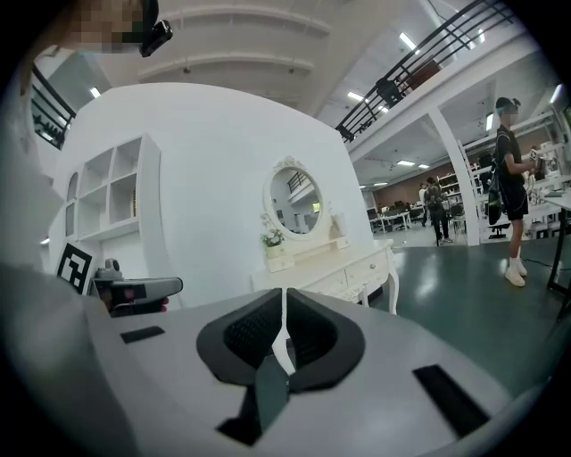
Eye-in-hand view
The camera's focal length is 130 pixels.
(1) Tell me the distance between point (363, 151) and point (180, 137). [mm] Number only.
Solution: 3550
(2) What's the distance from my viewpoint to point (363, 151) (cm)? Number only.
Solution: 278.5
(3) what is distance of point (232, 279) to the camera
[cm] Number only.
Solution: 87.5
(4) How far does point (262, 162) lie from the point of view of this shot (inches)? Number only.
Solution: 40.7
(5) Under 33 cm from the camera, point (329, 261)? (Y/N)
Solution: N.
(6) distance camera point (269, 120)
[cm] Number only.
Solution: 111.2
